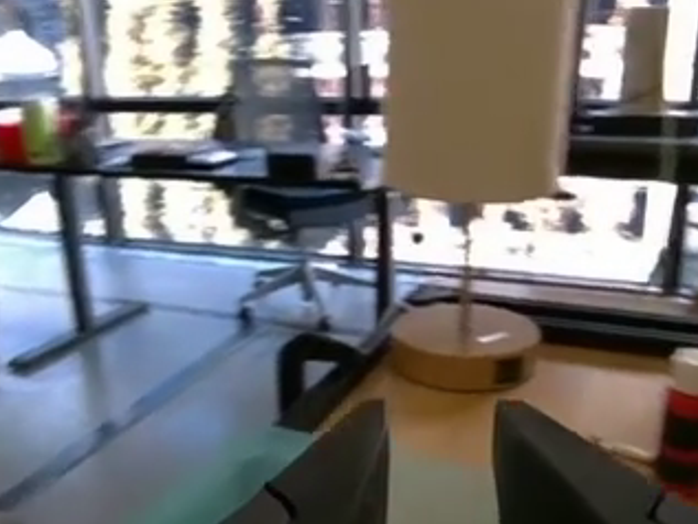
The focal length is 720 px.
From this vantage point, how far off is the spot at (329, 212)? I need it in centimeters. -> Approximately 282.2 cm
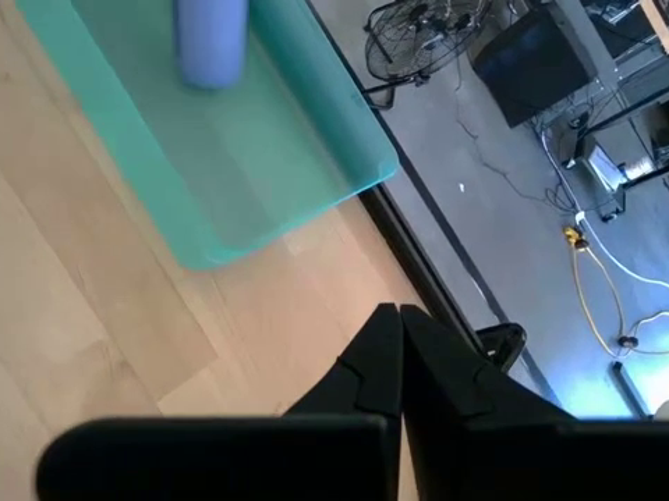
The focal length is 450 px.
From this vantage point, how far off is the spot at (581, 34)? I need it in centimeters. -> Approximately 229.9 cm
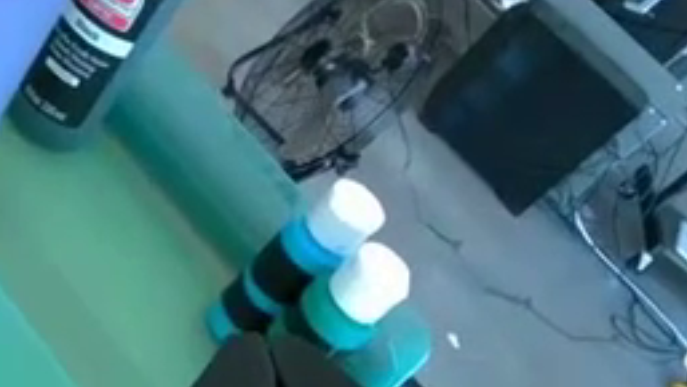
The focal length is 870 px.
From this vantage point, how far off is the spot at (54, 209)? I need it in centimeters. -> Approximately 40.4 cm
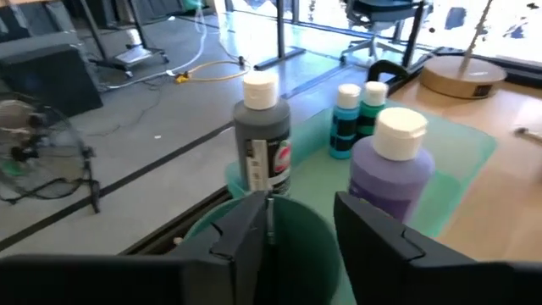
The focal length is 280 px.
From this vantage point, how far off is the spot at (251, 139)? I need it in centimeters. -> Approximately 22.2 cm
